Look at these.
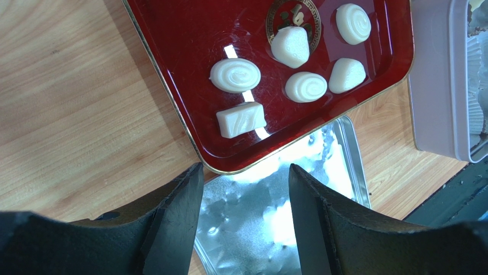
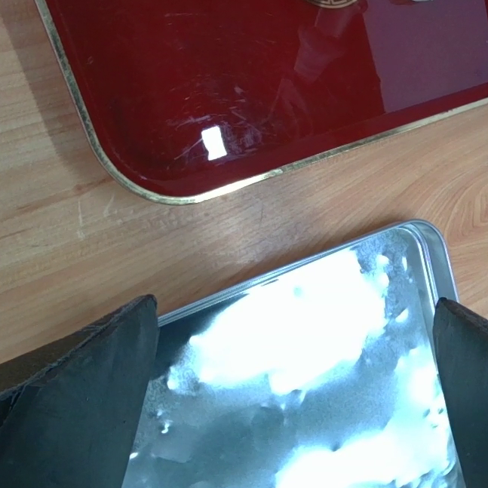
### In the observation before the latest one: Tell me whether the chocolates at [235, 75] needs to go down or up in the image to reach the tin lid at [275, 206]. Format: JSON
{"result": "down"}

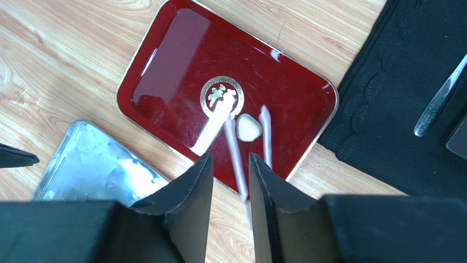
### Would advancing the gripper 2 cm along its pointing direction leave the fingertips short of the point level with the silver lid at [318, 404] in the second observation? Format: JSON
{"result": false}

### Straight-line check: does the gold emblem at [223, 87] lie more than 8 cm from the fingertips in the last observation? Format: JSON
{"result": true}

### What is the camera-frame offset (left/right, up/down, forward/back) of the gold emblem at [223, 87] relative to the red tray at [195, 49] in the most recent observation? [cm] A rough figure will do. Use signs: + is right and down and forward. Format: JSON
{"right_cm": 4, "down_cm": 5, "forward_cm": 0}

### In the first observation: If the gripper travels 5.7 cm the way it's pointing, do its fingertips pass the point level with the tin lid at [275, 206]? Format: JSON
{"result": true}

